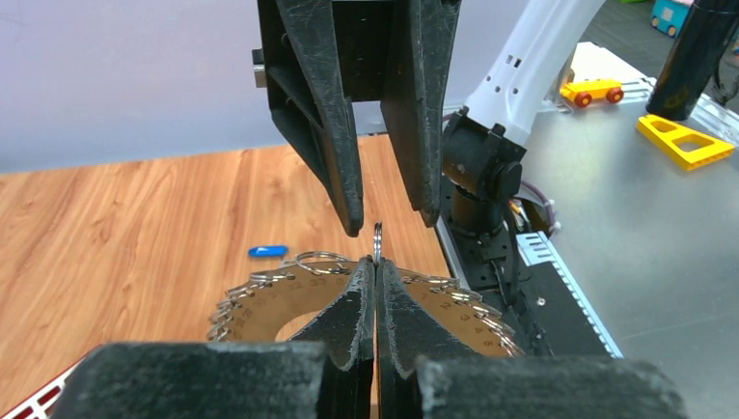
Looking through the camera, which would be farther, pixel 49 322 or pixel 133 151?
pixel 133 151

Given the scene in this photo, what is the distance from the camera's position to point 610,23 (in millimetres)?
3266

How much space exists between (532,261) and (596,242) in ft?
0.307

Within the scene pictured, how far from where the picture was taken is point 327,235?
20.85 inches

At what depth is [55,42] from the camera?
60.6 centimetres

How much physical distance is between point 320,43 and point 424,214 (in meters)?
0.070

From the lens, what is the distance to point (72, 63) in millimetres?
627

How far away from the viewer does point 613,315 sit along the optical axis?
16.71 inches

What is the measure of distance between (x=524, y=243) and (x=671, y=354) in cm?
18.4

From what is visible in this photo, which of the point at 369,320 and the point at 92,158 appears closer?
the point at 369,320

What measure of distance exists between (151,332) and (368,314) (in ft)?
1.373

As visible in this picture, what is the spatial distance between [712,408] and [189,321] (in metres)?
0.503

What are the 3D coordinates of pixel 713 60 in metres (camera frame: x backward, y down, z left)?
(-0.627, -0.230, -0.530)

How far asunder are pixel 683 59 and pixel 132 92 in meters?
0.869

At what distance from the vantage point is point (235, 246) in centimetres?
52.0

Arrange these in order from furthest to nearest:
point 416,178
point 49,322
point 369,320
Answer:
1. point 49,322
2. point 416,178
3. point 369,320

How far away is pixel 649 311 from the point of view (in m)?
0.426

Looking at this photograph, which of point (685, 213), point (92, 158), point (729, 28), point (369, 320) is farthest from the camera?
point (92, 158)

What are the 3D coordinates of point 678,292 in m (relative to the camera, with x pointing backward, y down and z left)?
(-0.441, 0.090, -0.339)

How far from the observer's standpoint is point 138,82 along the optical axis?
65.9cm

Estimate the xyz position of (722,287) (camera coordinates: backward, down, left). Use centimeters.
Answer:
(-44.4, 8.6, -39.1)

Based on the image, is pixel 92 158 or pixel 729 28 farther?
pixel 92 158

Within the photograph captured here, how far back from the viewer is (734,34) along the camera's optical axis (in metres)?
0.600
